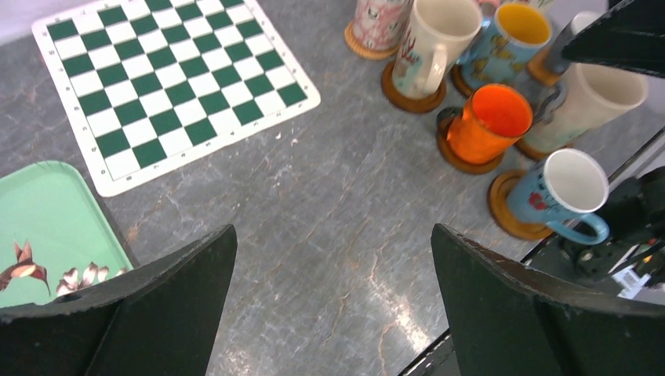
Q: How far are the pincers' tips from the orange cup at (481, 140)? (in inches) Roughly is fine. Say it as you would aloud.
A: Fifteen inches.
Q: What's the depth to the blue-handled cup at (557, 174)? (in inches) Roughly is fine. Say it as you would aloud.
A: Seventeen inches.
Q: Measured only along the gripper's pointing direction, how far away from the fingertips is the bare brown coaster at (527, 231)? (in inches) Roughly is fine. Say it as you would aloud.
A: Seven inches.
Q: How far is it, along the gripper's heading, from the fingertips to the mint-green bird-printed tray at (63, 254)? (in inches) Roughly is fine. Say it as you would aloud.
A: Five inches.
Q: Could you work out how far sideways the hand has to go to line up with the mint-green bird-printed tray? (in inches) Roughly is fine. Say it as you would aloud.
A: Thirteen inches left.
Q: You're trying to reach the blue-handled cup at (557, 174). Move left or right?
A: Right.
